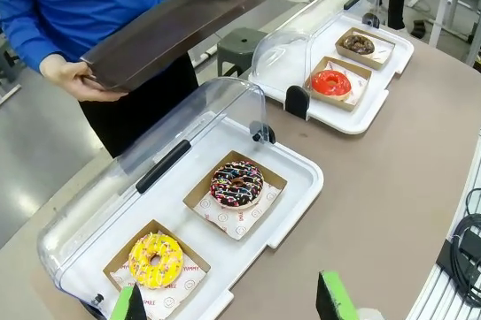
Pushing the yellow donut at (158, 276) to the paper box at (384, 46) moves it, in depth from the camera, farther
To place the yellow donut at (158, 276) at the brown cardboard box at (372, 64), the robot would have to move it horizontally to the right in the image.
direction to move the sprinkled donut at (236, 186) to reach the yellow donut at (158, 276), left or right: left
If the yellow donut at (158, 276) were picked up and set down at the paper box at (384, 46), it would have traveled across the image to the right.
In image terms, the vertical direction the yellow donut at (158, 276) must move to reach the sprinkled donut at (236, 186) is up.
